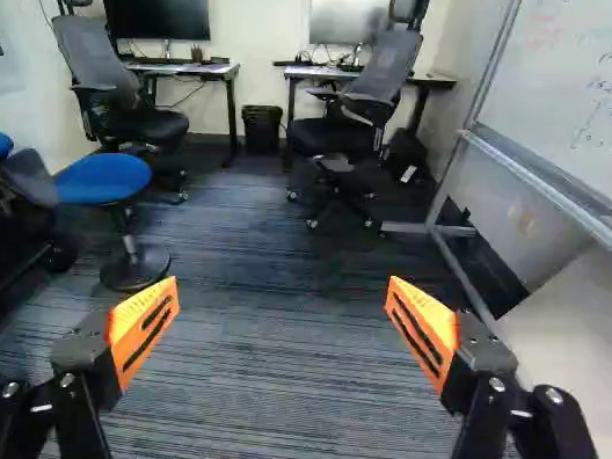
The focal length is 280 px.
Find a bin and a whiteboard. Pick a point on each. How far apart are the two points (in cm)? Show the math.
Bin: pixel (262, 129), depth ~ 252.8 cm
Whiteboard: pixel (578, 72), depth ~ 76.8 cm
Difference in the image plane ~ 109.6 cm
Depth difference = 252.8 - 76.8 = 176.0 cm
Straight-line distance = sqrt(difference in the image plane**2 + depth difference**2) = sqrt(109.6**2 + 176.0**2) = 207.3 cm
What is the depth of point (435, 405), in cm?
94.0
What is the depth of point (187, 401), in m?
0.928
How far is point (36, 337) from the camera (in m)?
1.072
